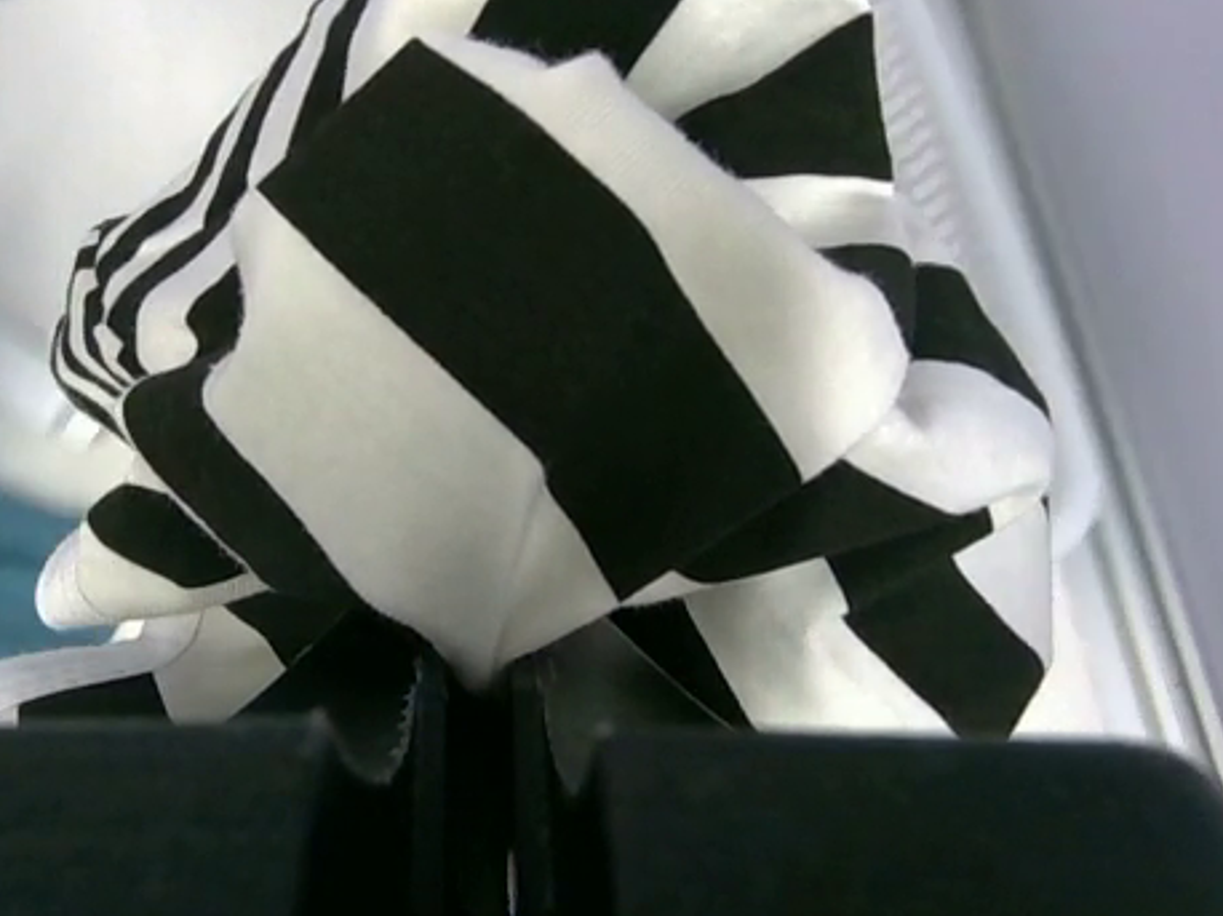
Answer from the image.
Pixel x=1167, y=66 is 8.6 cm above the work surface.
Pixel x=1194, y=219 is 6.9 cm above the work surface.
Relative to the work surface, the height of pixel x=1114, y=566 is 0.0 cm.
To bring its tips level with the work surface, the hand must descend 37.3 cm.
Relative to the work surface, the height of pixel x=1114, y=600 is 0.0 cm.
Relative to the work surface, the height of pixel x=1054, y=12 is 2.6 cm.
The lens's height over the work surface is 52.3 cm.
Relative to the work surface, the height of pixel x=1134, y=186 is 4.1 cm.
